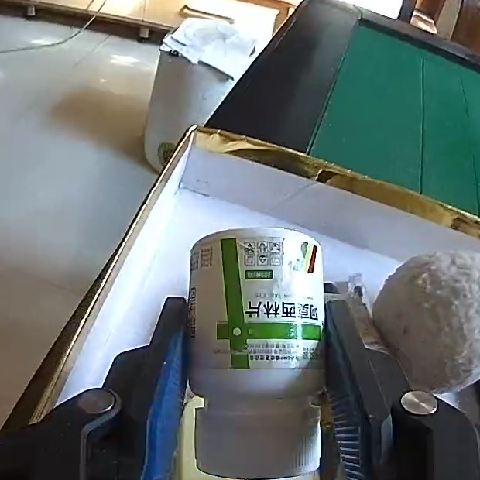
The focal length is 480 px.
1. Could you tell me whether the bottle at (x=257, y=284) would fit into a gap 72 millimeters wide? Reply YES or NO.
YES
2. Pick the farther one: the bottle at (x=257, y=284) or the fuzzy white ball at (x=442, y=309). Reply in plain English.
Of the bottle at (x=257, y=284) and the fuzzy white ball at (x=442, y=309), the one with the larger depth is the fuzzy white ball.
